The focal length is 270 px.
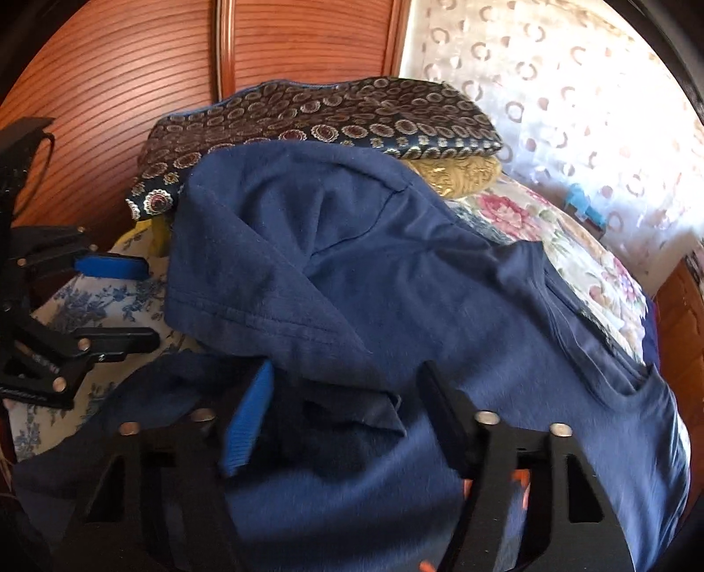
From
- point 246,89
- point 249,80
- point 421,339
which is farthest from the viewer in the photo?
point 249,80

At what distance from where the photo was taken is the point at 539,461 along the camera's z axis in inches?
2.10

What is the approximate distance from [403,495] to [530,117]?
6.344 ft

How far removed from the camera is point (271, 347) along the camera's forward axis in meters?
0.107

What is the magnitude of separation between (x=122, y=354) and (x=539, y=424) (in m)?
0.234

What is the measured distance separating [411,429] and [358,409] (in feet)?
0.095

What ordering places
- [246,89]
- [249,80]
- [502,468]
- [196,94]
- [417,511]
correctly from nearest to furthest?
[502,468] → [417,511] → [246,89] → [196,94] → [249,80]

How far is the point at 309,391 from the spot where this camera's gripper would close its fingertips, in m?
0.028

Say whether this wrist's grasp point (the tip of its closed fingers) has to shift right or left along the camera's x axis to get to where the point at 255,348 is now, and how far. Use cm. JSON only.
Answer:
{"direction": "left", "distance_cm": 3.9}

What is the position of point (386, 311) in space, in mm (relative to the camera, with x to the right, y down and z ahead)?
(22, 11, 146)

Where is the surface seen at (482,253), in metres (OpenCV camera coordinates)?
(0.102, -0.029, 0.184)

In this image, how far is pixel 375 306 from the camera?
0.147 m

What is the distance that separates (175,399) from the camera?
0.101 m

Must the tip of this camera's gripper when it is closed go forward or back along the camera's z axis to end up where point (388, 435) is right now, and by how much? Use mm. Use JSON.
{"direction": "back", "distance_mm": 27}

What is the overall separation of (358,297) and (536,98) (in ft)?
6.136

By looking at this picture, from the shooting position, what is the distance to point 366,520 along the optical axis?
0.083m

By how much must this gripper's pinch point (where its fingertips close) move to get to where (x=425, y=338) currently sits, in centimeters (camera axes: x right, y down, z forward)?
(4.2, -1.1, 1.2)

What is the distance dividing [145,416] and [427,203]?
0.665 feet

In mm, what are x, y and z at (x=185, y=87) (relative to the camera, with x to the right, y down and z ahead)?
(-387, -493, 428)

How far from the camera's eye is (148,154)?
0.129 metres

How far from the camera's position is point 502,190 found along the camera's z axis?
0.890 meters

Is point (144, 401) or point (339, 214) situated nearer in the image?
point (144, 401)

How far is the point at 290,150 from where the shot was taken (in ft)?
0.416

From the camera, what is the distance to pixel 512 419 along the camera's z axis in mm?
114

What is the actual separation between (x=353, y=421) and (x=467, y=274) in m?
0.126

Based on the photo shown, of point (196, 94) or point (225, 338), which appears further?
point (196, 94)

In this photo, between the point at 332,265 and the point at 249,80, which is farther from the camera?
the point at 249,80
